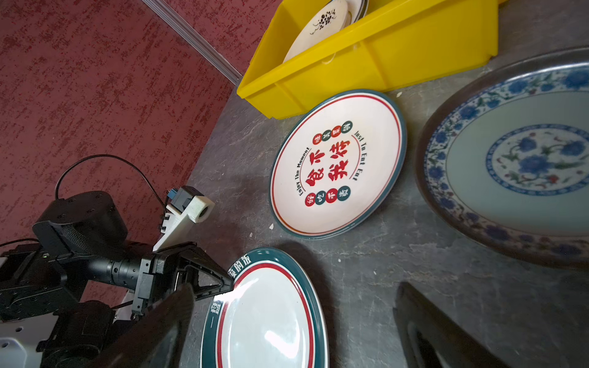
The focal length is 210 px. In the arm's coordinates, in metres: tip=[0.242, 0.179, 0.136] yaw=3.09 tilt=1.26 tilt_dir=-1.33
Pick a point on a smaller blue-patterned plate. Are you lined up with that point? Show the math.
Smaller blue-patterned plate: at (502, 169)
Where the gripper would land if lowered vertically: (391, 322)
Offset right in the picture ≈ 0.115 m
Offset up in the picture ≈ 0.084 m
Picture right, in the arm's axes = (cos(yaw), sin(yaw)) = (cos(3.09), sin(3.09)) = (-0.999, 0.052)
Picture up, in the arm's axes = (-sin(yaw), cos(yaw)) = (-0.052, -0.999)
Move = offset right × picture right + offset up × picture up = 0.115 × (-0.999, 0.052) + 0.084 × (-0.052, -0.999) = (-0.119, -0.078) m
New position = tip + move = (0.242, 0.179) + (-0.119, -0.078) = (0.123, 0.101) m
Distance to move = √((-0.119)² + (-0.078)²) = 0.142 m
Lined up (within 0.02 m)? 0.142 ≥ 0.02, so no
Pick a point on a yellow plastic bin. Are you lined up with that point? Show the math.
Yellow plastic bin: at (416, 41)
Where the gripper would land if lowered vertically: (391, 322)
Offset right in the picture ≈ 0.113 m
Offset up in the picture ≈ 0.203 m
Picture right, in the arm's axes = (cos(yaw), sin(yaw)) = (cos(3.09), sin(3.09)) = (-0.999, 0.052)
Picture up, in the arm's axes = (-sin(yaw), cos(yaw)) = (-0.052, -0.999)
Move = offset right × picture right + offset up × picture up = 0.113 × (-0.999, 0.052) + 0.203 × (-0.052, -0.999) = (-0.123, -0.197) m
New position = tip + move = (0.242, 0.179) + (-0.123, -0.197) = (0.119, -0.018) m
Distance to move = √((-0.123)² + (-0.197)²) = 0.232 m
Lined up (within 0.02 m)? 0.232 ≥ 0.02, so no
